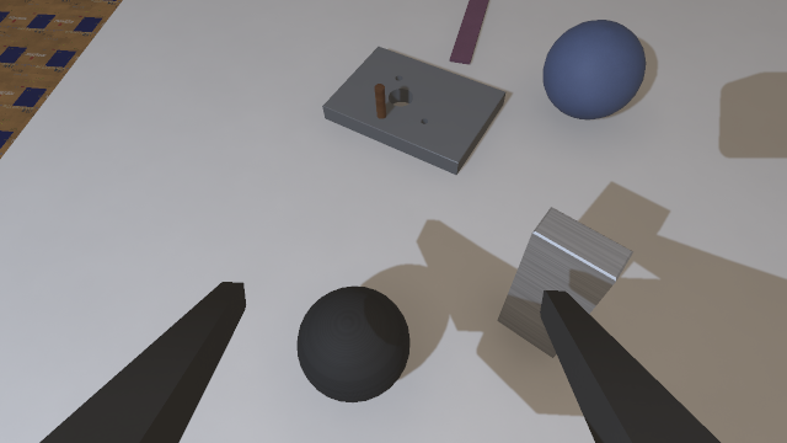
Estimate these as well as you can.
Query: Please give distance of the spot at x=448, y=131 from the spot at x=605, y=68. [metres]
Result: 0.107 metres
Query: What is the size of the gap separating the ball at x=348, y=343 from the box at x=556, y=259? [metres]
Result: 0.053 metres
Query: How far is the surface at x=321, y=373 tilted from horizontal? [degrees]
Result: 56°
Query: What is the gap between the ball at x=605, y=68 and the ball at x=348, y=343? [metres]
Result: 0.188 metres
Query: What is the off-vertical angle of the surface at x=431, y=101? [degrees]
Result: 90°
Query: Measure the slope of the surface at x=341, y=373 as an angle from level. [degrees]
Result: 48°
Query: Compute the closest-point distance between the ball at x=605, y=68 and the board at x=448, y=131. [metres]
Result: 0.027 metres
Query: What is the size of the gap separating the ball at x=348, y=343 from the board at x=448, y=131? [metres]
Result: 0.115 metres
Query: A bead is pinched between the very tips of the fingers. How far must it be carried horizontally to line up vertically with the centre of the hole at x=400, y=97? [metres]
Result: 0.204 metres
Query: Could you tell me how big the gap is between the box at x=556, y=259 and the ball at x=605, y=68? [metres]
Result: 0.140 metres
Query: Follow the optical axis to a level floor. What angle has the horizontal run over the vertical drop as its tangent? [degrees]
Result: 33°
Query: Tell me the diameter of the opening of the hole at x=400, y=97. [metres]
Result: 0.019 metres
